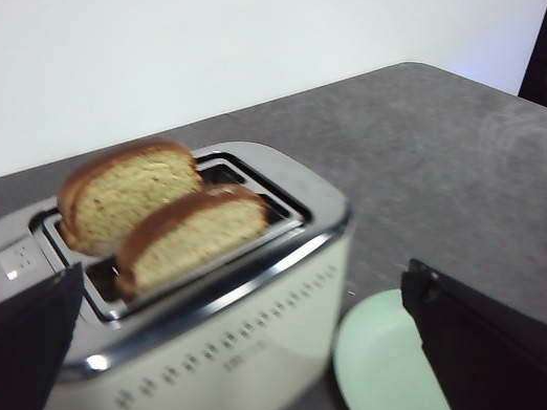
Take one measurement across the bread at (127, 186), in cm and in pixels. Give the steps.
True size ≈ 10.8 cm
Edges: (61, 236), (182, 146)
Size in the image = √((182 - 61)² + (236 - 146)²) = 151 px
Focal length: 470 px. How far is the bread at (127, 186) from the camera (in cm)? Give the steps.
Depth = focal length · true size / size in the image = 470 · 10.8 / 151 = 33.6 cm
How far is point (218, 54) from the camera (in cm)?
85.1
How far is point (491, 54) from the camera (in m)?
1.412
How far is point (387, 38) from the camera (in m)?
1.097
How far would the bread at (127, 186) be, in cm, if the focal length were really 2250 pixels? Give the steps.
Depth = focal length · true size / size in the image = 2250 · 10.8 / 151 = 160.9 cm
